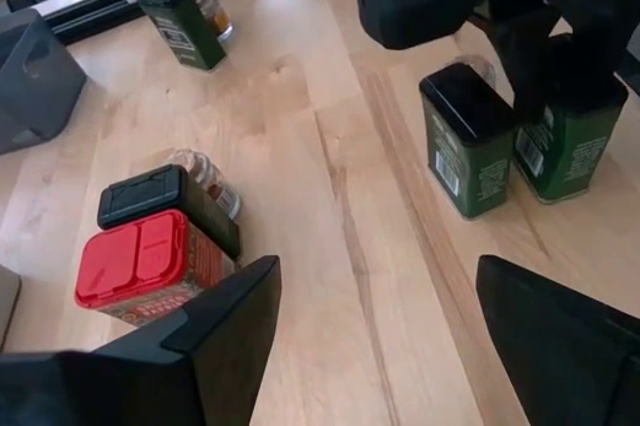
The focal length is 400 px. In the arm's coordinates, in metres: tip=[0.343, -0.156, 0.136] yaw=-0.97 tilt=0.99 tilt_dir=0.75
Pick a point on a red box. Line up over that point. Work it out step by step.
Red box: at (152, 260)
Where the gripper would land: (414, 386)
Gap right in the picture: about -0.126 m
Gap up in the picture: about 0.053 m
Picture right, in the arm's axes = (cos(yaw), sin(yaw)) = (cos(-0.97), sin(-0.97)) = (0.565, -0.825)
Picture up, in the arm's axes = (-sin(yaw), cos(yaw)) = (0.825, 0.565)
Move = gap right * picture right + gap up * picture up = -0.126 * (0.565, -0.825) + 0.053 * (0.825, 0.565) = (-0.027, 0.134) m
Goal = tip + move = (0.343, -0.156) + (-0.027, 0.134) = (0.316, -0.022) m
Length of the move = sqrt((-0.027)^2 + 0.134^2) = 0.137 m
Lined up before the move (within 0.02 m)? 0.137 >= 0.02, so no
